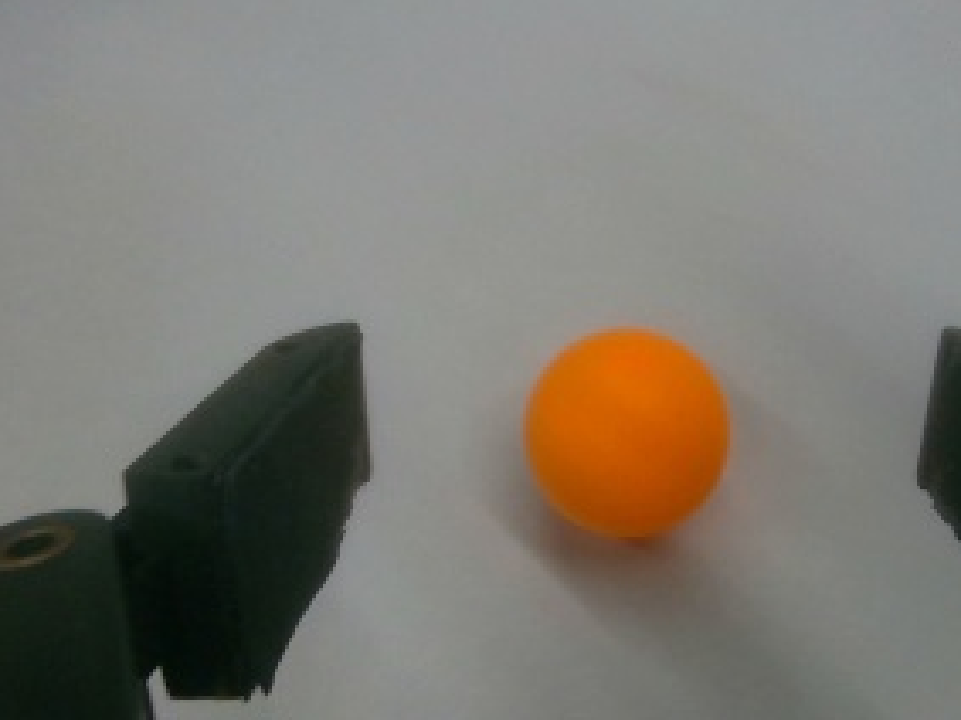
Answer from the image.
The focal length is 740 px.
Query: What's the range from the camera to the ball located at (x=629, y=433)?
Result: Looks like 0.135 metres.
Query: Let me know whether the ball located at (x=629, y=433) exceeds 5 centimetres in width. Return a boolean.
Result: False
